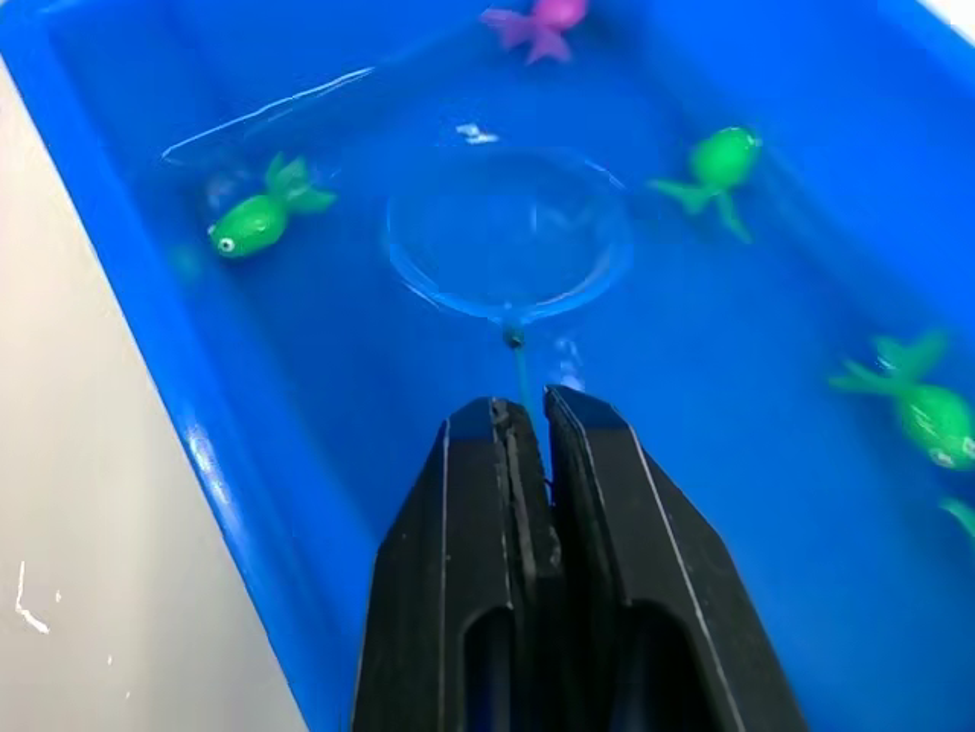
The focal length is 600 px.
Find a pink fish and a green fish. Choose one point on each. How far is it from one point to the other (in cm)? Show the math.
Pink fish: at (512, 26), depth ≈ 20.3 cm
Green fish: at (722, 160), depth ≈ 18.0 cm
Offset across the image ≈ 8.3 cm
Depth offset = 20.3 - 18.0 = 2.3 cm
Distance = √(offset across the image² + depth offset²) = √(8.3² + 2.3²) = 8.6 cm
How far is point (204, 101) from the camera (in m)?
0.182
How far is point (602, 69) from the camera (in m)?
0.205
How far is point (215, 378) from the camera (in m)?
0.120
